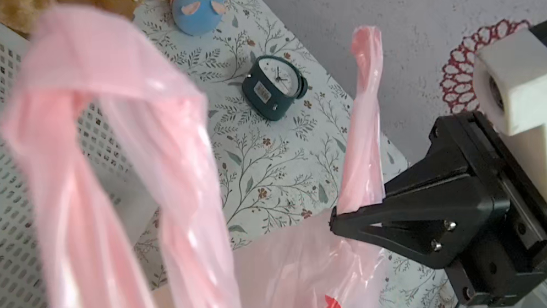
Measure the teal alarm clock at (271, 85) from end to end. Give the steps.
Physical span ~ 9.5 cm
Edges: (252, 105), (293, 64)
Span in pixels = sqrt((293 - 252)**2 + (105 - 64)**2) = 58 px
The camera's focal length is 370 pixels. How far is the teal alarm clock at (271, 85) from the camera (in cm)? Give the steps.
Depth = focal length * physical span / span in pixels = 370 * 9.5 / 58 = 60.6 cm
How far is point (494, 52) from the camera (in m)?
0.160
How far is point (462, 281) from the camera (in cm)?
22.4
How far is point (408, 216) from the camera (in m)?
0.211
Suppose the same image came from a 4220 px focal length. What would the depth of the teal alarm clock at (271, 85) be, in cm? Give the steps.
Depth = focal length * physical span / span in pixels = 4220 * 9.5 / 58 = 691.2 cm
